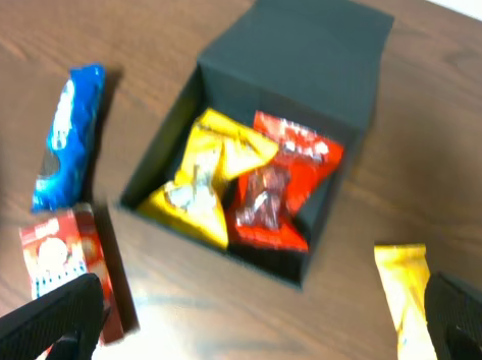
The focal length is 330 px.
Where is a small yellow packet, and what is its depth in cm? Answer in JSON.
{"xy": [228, 150], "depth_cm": 36.1}
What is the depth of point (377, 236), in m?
0.40
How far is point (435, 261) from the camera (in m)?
0.39
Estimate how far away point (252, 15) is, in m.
0.44
